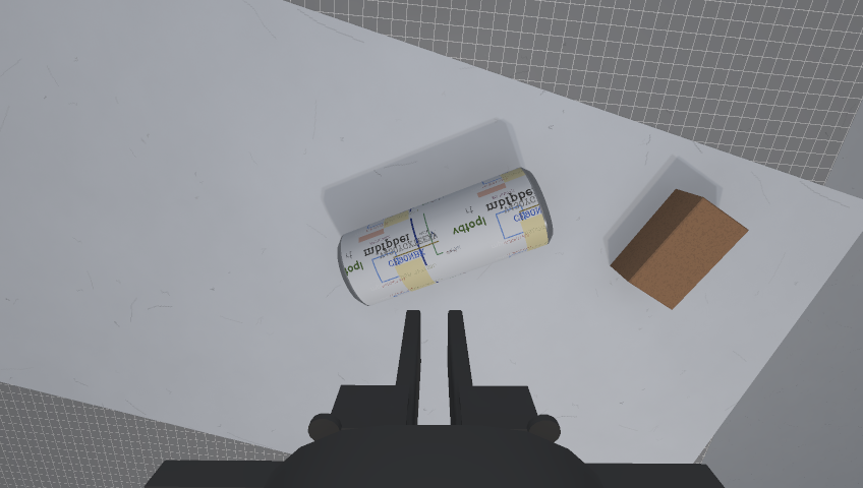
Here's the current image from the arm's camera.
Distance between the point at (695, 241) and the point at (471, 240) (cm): 15.0
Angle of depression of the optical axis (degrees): 71
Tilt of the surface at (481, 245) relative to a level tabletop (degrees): 10
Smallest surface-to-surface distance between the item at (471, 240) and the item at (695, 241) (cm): 6.5
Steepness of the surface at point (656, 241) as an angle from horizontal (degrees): 89
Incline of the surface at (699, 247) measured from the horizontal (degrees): 0
